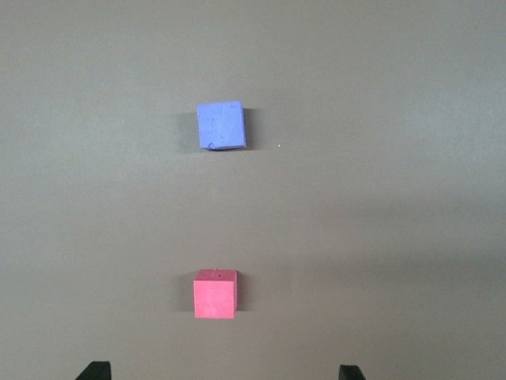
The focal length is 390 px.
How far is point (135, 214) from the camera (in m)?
0.612
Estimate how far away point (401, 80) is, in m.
0.558
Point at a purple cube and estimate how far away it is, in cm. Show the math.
Location: (222, 124)
Endpoints: (219, 101), (222, 149)
Size in the image = √((222 − 219)² + (149 − 101)²) = 48 px
Real size ≈ 6.3 cm
Distance from the camera = focal length × real size ÷ size in the image = 390 × 6.3 ÷ 48 = 51.2 cm
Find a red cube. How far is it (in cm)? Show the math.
Location: (216, 295)
Endpoints: (215, 270), (215, 318)
Size in the image = 318 − 270 = 48 px
Real size ≈ 7.6 cm
Distance from the camera = focal length × real size ÷ size in the image = 390 × 7.6 ÷ 48 = 61.8 cm
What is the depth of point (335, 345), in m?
0.642
